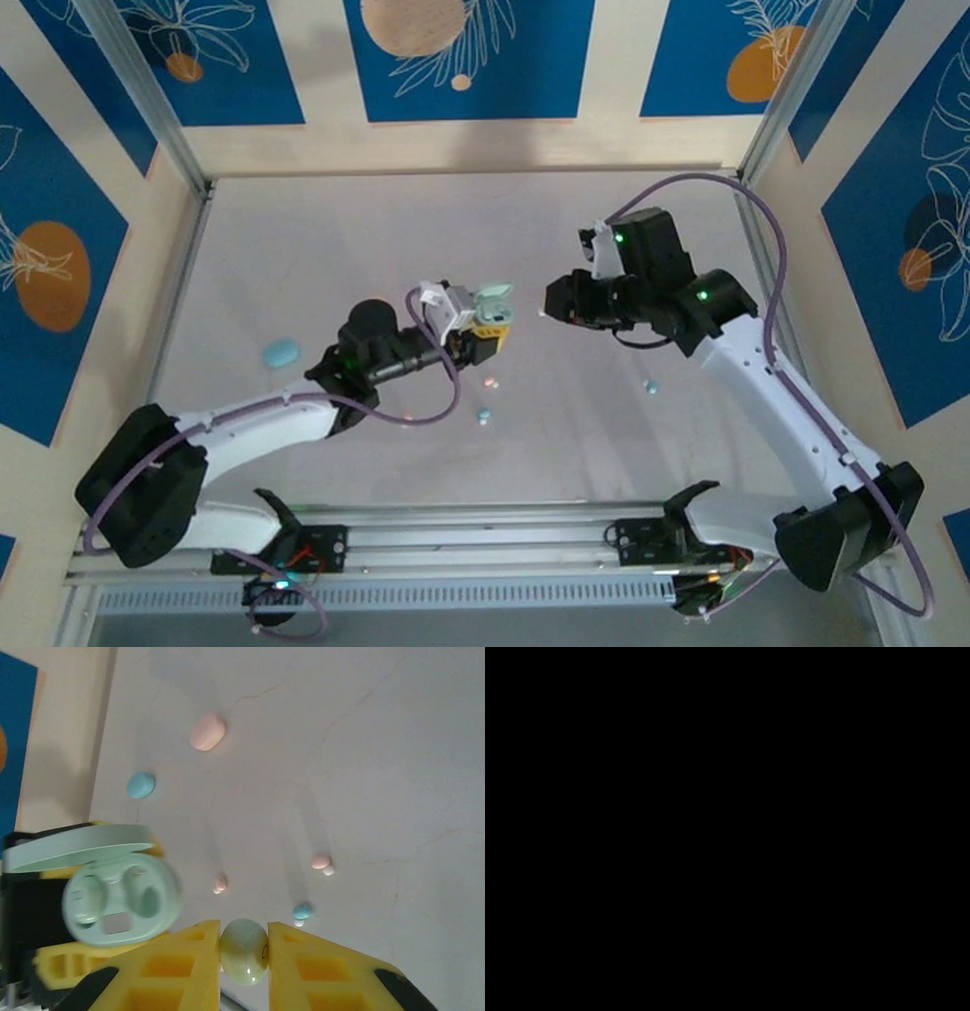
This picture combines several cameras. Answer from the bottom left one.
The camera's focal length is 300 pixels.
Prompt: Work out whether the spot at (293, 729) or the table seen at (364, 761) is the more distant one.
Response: spot at (293, 729)

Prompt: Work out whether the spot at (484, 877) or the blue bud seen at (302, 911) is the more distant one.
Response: blue bud seen at (302, 911)

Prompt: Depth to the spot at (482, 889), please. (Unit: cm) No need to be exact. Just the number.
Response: 25

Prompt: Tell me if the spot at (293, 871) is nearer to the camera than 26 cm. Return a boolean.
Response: False

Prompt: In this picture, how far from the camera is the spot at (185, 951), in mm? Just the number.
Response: 70

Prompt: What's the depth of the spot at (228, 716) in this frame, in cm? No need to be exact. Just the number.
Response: 45

